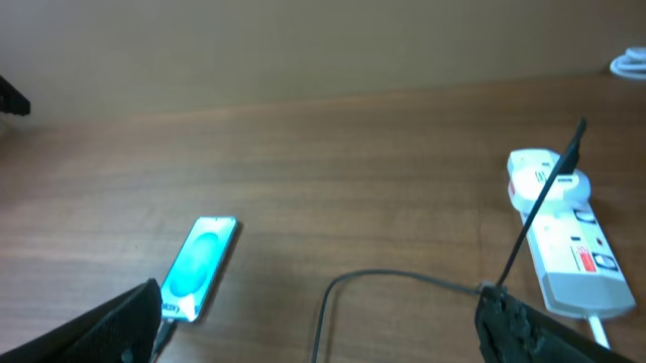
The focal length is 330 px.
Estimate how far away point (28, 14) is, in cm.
63.2
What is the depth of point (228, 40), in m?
0.61
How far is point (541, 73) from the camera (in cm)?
56.2
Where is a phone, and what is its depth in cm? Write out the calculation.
Position in the image: (192, 277)
Edges: (173, 318), (217, 217)
Size in pixels = sqrt((217 - 173)^2 + (318 - 217)^2) = 110 px
Real size ≈ 14.3 cm
Distance = focal length * real size / size in pixels = 330 * 14.3 / 110 = 42.9 cm
